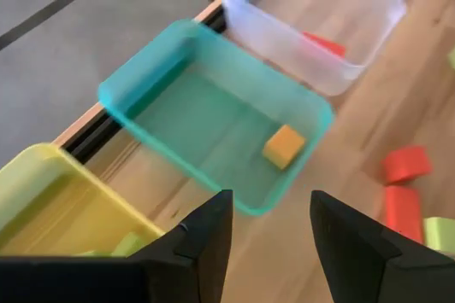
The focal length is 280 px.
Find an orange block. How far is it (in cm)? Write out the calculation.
Position in the image: (401, 200)
Endpoints: (386, 216), (420, 213)
Apparent size = √((420 − 386)² + (216 − 213)²) = 34 px
Real size ≈ 3.4 cm
Distance = focal length × real size ÷ apparent size = 280 × 3.4 ÷ 34 = 28.0 cm
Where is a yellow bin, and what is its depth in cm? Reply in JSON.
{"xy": [50, 212], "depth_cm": 25.8}
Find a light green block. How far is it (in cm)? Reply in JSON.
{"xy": [446, 230], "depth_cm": 25.6}
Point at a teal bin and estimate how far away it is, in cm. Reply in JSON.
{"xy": [202, 101], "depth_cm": 31.8}
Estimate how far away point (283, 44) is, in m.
0.311
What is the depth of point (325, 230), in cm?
9.0
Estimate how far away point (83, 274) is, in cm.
3.5
